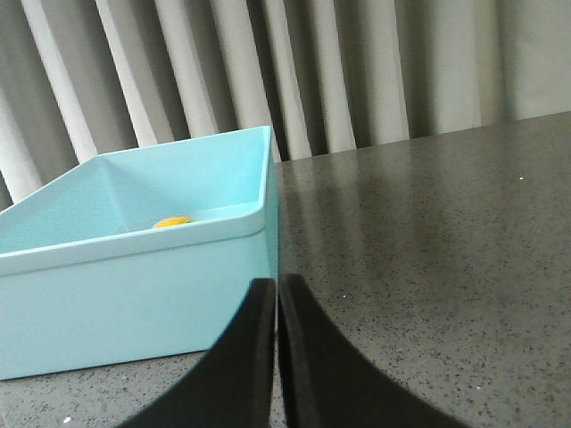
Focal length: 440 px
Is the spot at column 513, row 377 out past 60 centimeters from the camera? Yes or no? no
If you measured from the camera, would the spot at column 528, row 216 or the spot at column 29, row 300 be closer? Of the spot at column 528, row 216 and the spot at column 29, row 300, the camera is closer to the spot at column 29, row 300.
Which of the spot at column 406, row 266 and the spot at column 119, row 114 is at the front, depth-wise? Looking at the spot at column 406, row 266 and the spot at column 119, row 114, the camera sits closer to the spot at column 406, row 266.
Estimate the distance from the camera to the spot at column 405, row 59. From the viewpoint of this photo, the spot at column 405, row 59 is 70.6 centimeters away.
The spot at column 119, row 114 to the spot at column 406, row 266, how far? The vector from the spot at column 119, row 114 to the spot at column 406, row 266 has a length of 59.1 centimeters.
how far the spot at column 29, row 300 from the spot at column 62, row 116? In the real scene, the spot at column 29, row 300 and the spot at column 62, row 116 are separated by 57.5 centimeters, point to point.
